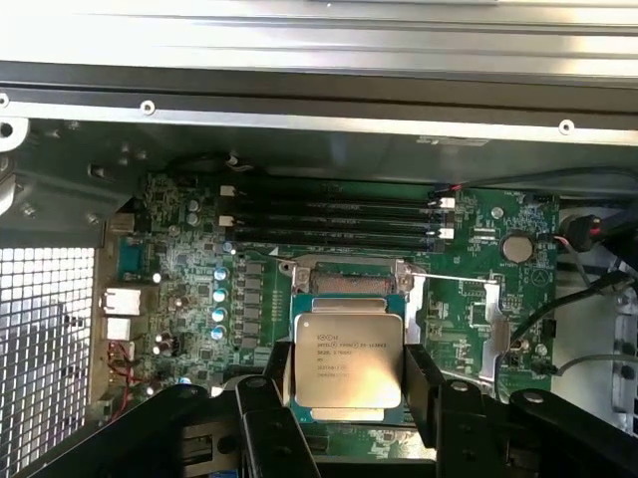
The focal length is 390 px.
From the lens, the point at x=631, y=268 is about 0.28 meters away.
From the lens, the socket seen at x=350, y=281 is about 0.28 meters away.
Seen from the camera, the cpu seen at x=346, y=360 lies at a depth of 0.14 meters.
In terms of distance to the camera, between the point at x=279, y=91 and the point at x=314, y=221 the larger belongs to the point at x=314, y=221.
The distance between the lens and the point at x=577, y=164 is 0.20 meters.
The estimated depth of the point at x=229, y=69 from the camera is 0.13 meters.
